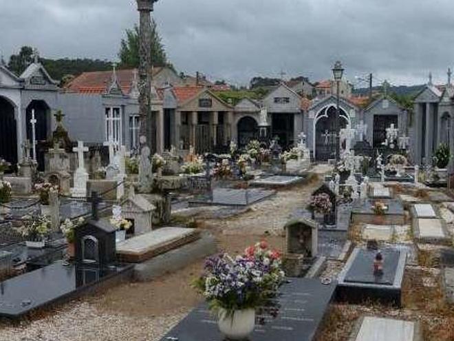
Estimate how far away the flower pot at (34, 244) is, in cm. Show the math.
Edge pixels: (25, 244), (45, 243)
True size ≈ 35.9 cm
Apparent size = √((45 − 25)² + (244 − 243)²) = 20 px
Focal length ≈ 640 px
Distance = focal length × true size / apparent size = 640 × 35.9 / 20 = 1148.8 cm
